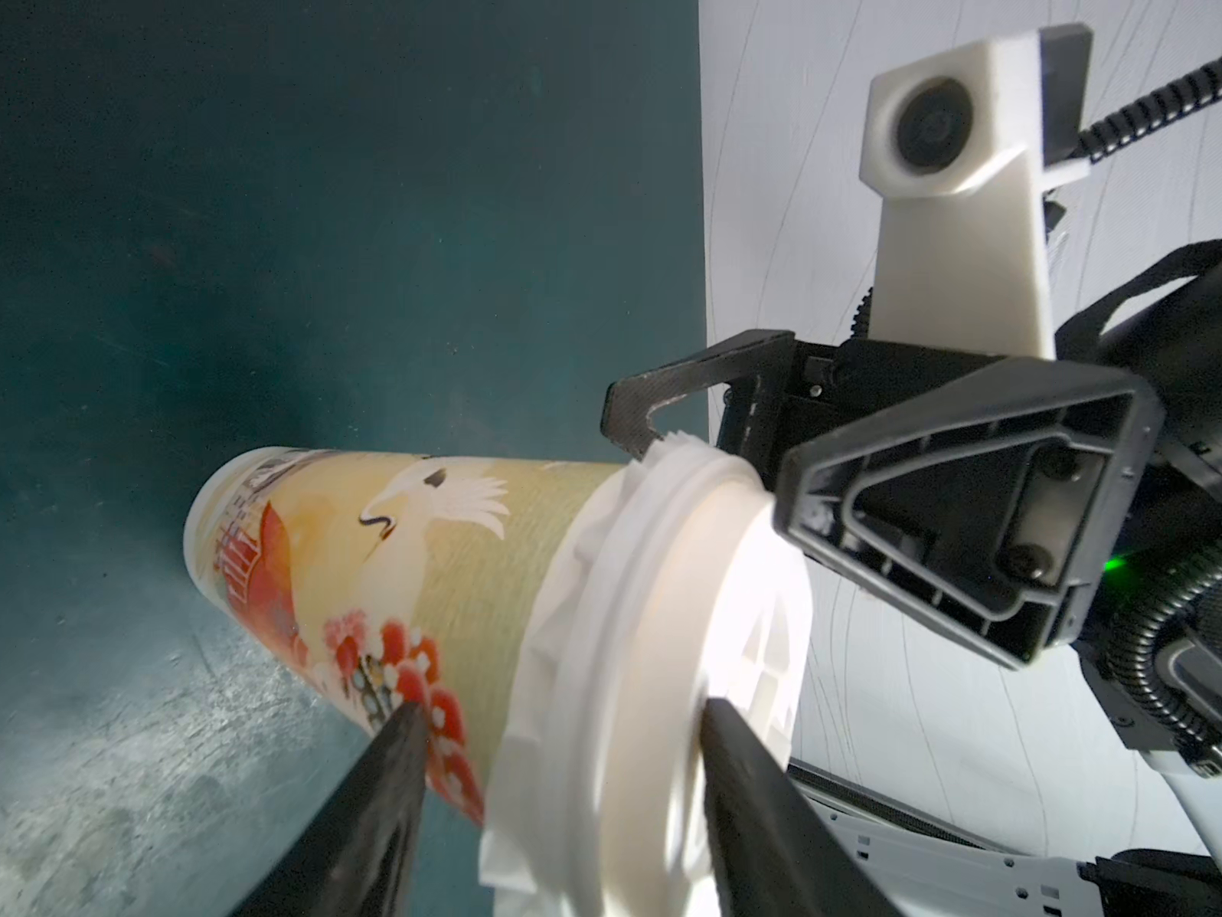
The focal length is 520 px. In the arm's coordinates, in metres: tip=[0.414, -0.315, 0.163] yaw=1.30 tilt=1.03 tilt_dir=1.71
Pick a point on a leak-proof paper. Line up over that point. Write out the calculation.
Leak-proof paper: pixel (534, 700)
Spot straight below the gripper: (228, 587)
Gap right in the image ≈ -0.015 m, ignoring height (the point only appears right of the landing spot because of the viewpoint)
Gap up in the image ≈ 0.017 m, ignoring height (the point only appears below the landing spot because of the viewpoint)
Image right, in the arm's axes = (cos(yaw), sin(yaw)) = (cos(1.30), sin(1.30)) = (0.267, 0.964)
Image up, in the arm's axes = (-sin(yaw), cos(yaw)) = (-0.964, 0.267)
Move = gap right * image right + gap up * image up = -0.015 * (0.267, 0.964) + 0.017 * (-0.964, 0.267) = (-0.020, -0.010) m
Goal = tip + move = (0.414, -0.315) + (-0.020, -0.010) = (0.394, -0.325) m
Length of the move = sqrt((-0.020)^2 + (-0.010)^2) = 0.022 m
Lined up to begin with (within 0.02 m)? 0.022 >= 0.02, so no
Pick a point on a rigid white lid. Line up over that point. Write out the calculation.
Rigid white lid: pixel (677, 606)
Spot straight below the gripper: (228, 587)
Gap right in the image ≈ -0.001 m
Gap up in the image ≈ 0.030 m, ignoring height (the point only appears below the landing spot because of the viewpoint)
Image right, in the arm's axes = (cos(yaw), sin(yaw)) = (cos(1.30), sin(1.30)) = (0.267, 0.964)
Image up, in the arm's axes = (-sin(yaw), cos(yaw)) = (-0.964, 0.267)
Move = gap right * image right + gap up * image up = -0.001 * (0.267, 0.964) + 0.030 * (-0.964, 0.267) = (-0.029, 0.007) m
Goal = tip + move = (0.414, -0.315) + (-0.029, 0.007) = (0.385, -0.308) m
Length of the move = sqrt((-0.029)^2 + 0.007^2) = 0.030 m
Lined up to begin with (within 0.02 m)? 0.030 >= 0.02, so no
